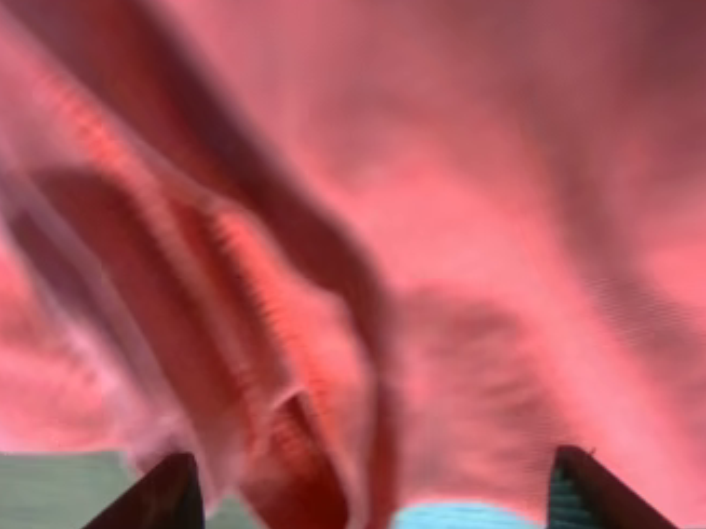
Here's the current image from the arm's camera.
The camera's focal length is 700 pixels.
[request] What's the depth of pixel <55, 29> in this frame?
(A) 6.8 cm (B) 12.8 cm (C) 3.6 cm
[reply] (B) 12.8 cm
[request] How much distance separates the camera from pixel <106, 85>?
(A) 7.3 cm (B) 13.1 cm
[reply] (B) 13.1 cm
[request] How far from the camera would you say pixel <154, 152> is?
(A) 2.2 cm (B) 4.0 cm (C) 13.5 cm (D) 7.3 cm
[reply] (C) 13.5 cm
[request] How far does the camera sit from pixel <419, 419>?
(A) 8.4 cm (B) 17.2 cm
[reply] (B) 17.2 cm
